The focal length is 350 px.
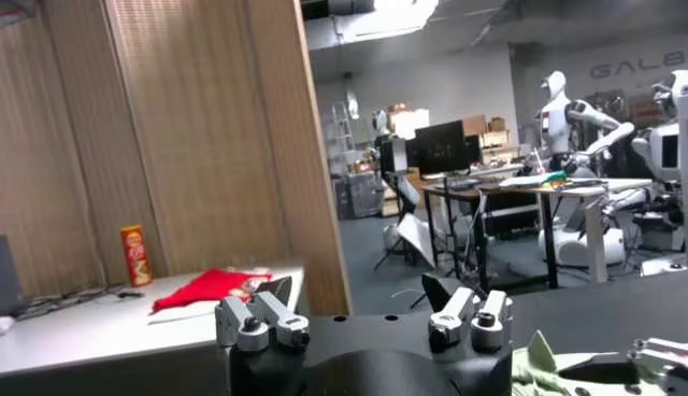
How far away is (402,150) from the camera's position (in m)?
3.154

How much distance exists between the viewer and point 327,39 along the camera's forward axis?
654.2cm

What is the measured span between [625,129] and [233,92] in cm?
252.8

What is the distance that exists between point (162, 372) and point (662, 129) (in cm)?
234.0

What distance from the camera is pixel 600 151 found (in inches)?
96.53

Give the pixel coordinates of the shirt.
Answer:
(532, 367)

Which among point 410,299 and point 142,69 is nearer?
point 142,69

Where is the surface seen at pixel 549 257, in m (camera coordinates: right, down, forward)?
(1.412, 0.401, 2.408)

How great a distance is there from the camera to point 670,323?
51.5 cm

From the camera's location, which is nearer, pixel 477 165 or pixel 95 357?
pixel 95 357

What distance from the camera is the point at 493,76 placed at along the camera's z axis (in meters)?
7.080

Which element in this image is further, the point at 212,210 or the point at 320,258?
the point at 212,210

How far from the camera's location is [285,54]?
116.0 cm

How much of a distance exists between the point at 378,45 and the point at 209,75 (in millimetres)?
6541

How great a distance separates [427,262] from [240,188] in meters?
2.449

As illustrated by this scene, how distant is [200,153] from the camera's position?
1397mm

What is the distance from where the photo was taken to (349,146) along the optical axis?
25.150 feet

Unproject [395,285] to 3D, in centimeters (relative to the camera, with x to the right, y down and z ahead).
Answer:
(43.7, 74.2, 303.4)
